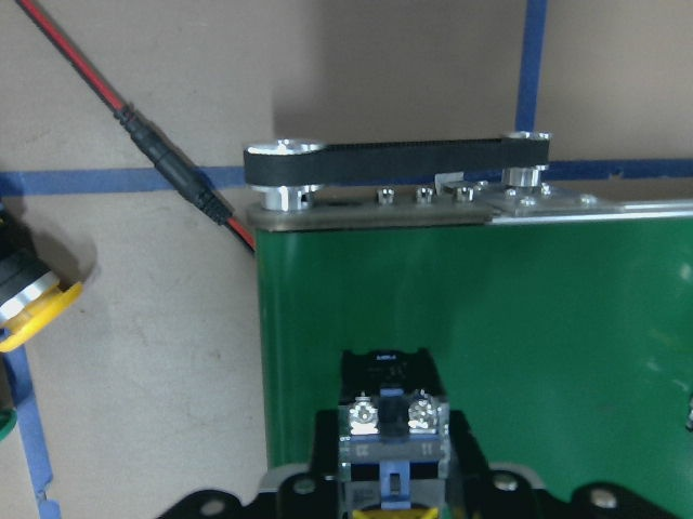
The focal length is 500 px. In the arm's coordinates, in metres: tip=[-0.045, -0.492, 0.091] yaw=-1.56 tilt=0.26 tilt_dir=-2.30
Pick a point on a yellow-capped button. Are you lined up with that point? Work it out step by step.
Yellow-capped button: at (389, 415)
Spot straight below the gripper: (388, 441)
Gap right in the image ≈ -0.005 m
Gap up in the image ≈ 0.023 m
Image right, in the arm's axes = (cos(yaw), sin(yaw)) = (cos(-1.56), sin(-1.56)) = (0.011, -1.000)
Image up, in the arm's axes = (-sin(yaw), cos(yaw)) = (1.000, 0.011)
Move = gap right * image right + gap up * image up = -0.005 * (0.011, -1.000) + 0.023 * (1.000, 0.011) = (0.023, 0.005) m
Target = tip + move = (-0.045, -0.492) + (0.023, 0.005) = (-0.022, -0.487) m
Length of the move = sqrt(0.023^2 + 0.005^2) = 0.024 m
Lined up (within 0.02 m)? 0.024 >= 0.02, so no
